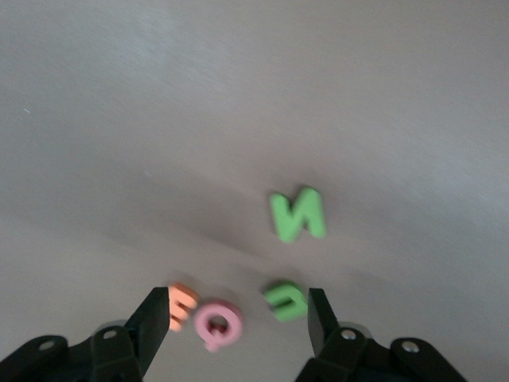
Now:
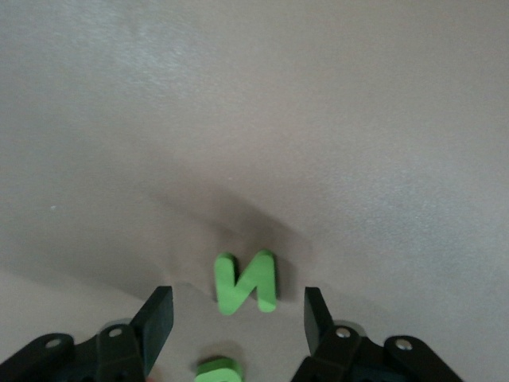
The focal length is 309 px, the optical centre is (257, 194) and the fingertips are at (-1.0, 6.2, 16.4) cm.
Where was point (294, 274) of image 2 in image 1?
[339, 207]
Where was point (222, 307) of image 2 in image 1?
[281, 235]
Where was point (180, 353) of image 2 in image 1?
[250, 278]
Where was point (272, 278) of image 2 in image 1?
[321, 212]
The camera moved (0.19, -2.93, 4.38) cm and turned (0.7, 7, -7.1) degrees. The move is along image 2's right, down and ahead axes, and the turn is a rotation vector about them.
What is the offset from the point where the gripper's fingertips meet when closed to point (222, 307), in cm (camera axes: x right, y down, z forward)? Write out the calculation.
Same point in image 1: (281, 235)
Lens distortion: small
Corrected for the turn = (281, 235) rotated by (-0.7, -7, 7.1) degrees = (238, 239)
Parallax in y = 239 − 307 = -68 px
Pixels from centre = 239 − 194 = 45 px
Depth = (focal length × move down − pixels from centre × move ahead) / parallax = (309 × (-2.93) − 45 × 4.38) / (-68) = (-905.37 − 197.1) / (-68) = -1102.47 / (-68) = 16.2 cm
Right of the camera = (x − centre x) × depth / focal length = (222 − 257) × 16.2 / 309 = -1.8 cm
Down from the camera = (y − centre y) × depth / focal length = (307 − 194) × 16.2 / 309 = 5.9 cm
Offset = (right, down, depth) − fingertips = (-1.8, 5.9, 16.2) − (-1.0, 6.2, 16.4) = (-0.8, -0.3, -0.2) cm
Is that point where the fingertips would close? yes
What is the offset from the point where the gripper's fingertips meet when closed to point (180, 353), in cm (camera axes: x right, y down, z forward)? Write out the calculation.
Same point in image 1: (250, 278)
Lens distortion: small
Corrected for the turn = (250, 278) rotated by (-0.7, -7, 7.1) degrees = (201, 279)
Parallax in y = 279 − 353 = -74 px
Pixels from centre = 279 − 194 = 85 px
Depth = (focal length × move down − pixels from centre × move ahead) / parallax = (309 × (-2.93) − 85 × 4.38) / (-74) = (-905.37 − 372.3) / (-74) = -1277.67 / (-74) = 17.3 cm
Right of the camera = (x − centre x) × depth / focal length = (180 − 257) × 17.3 / 309 = -4.3 cm
Down from the camera = (y − centre y) × depth / focal length = (353 − 194) × 17.3 / 309 = 8.9 cm
Offset = (right, down, depth) − fingertips = (-4.3, 8.9, 17.3) − (-1.0, 6.2, 16.4) = (-3.3, 2.7, 0.9) cm
Is that point where the fingertips would close? no
